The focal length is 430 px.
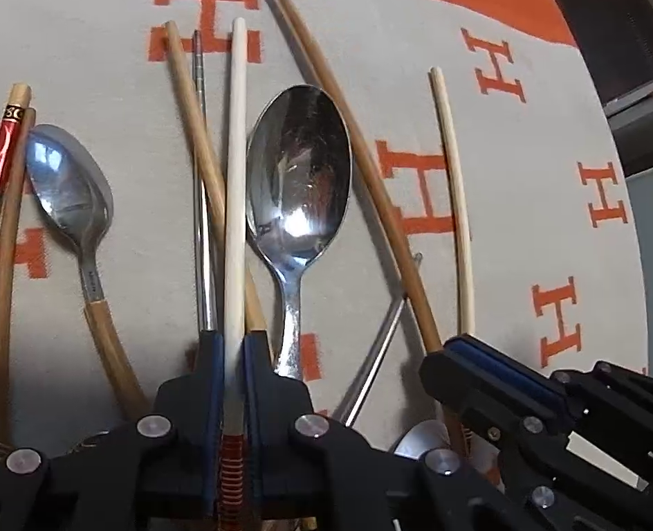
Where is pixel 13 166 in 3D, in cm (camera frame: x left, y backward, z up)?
(10.1, -10.9, 3.1)

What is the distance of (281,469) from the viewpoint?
0.076 m

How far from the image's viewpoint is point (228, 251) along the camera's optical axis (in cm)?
13.0

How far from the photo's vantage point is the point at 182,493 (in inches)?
2.66

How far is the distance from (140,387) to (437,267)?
125mm

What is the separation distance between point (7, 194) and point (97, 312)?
0.164ft

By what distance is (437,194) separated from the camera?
18.4cm

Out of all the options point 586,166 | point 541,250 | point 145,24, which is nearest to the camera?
point 145,24

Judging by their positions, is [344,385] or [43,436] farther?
[344,385]

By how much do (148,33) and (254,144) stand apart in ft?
0.213

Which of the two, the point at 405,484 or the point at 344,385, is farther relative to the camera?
the point at 344,385

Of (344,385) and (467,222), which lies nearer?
(344,385)

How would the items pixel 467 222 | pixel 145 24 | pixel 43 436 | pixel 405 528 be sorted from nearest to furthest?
pixel 405 528 → pixel 43 436 → pixel 145 24 → pixel 467 222

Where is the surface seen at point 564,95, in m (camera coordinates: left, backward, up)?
(-0.181, -0.259, 0.115)

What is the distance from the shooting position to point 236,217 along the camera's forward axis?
0.435 ft

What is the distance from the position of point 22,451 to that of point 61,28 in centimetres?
14.8

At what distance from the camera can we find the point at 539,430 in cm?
11.3

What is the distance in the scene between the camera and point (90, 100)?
125 millimetres

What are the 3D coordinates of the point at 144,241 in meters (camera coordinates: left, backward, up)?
(0.058, -0.128, 0.007)

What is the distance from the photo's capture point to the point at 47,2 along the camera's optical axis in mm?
119

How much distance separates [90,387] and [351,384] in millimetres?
91

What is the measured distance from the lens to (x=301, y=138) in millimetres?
139

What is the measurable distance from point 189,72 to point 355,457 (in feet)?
0.450
